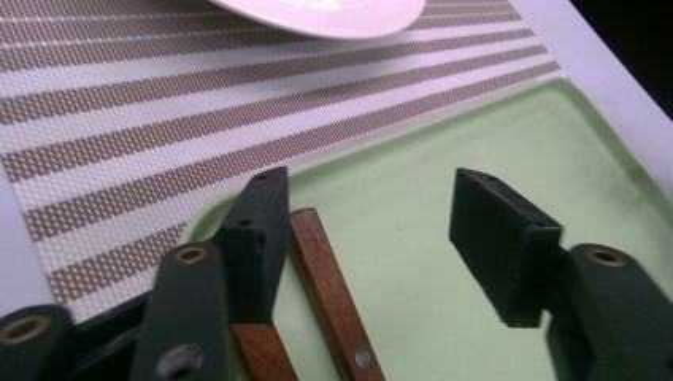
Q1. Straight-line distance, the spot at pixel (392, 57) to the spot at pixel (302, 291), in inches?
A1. Best guess: 6.9 in.

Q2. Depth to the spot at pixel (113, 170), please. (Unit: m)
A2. Close to 0.130 m.

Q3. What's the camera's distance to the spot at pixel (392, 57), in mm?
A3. I'd estimate 240 mm.

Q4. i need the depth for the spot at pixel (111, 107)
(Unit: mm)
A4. 140 mm or so.

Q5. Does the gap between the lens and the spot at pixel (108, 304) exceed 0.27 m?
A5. No.

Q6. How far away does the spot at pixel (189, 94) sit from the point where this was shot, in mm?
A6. Maybe 159 mm.

